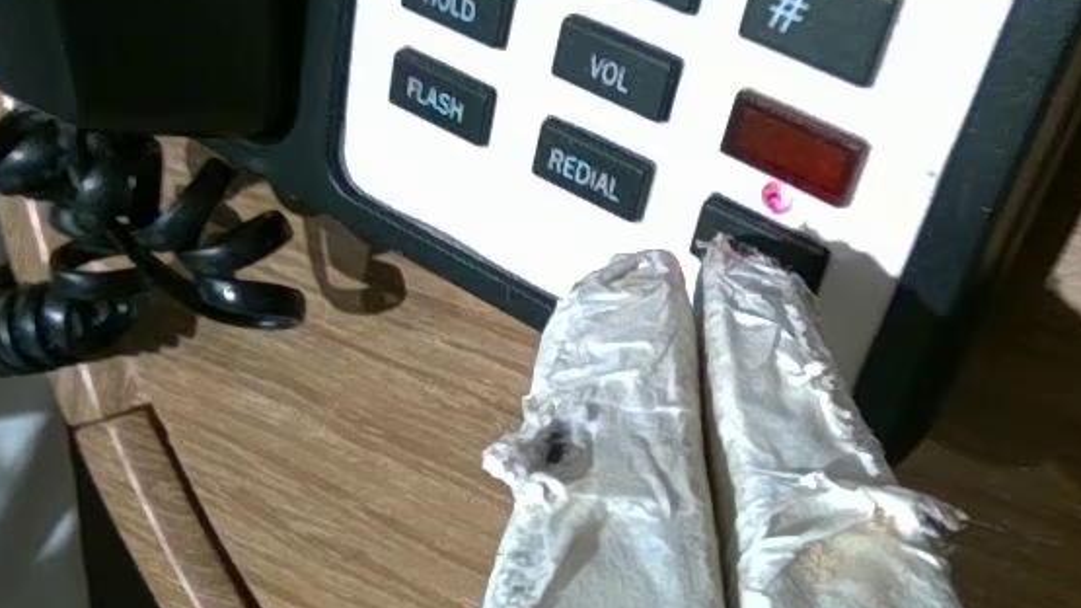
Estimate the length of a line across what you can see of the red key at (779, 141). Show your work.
Actual size ≈ 1.4 cm
Edges: (730, 118), (858, 178)
Apparent size = √((858 − 730)² + (178 − 118)²) = 141 px
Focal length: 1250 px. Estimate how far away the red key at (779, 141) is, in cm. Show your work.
Depth = focal length × actual size / apparent size = 1250 × 1.4 / 141 = 12.4 cm
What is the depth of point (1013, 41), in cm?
10.9
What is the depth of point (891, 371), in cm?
13.0
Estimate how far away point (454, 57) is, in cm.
14.2
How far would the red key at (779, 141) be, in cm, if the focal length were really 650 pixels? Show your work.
Depth = focal length × actual size / apparent size = 650 × 1.4 / 141 = 6.5 cm
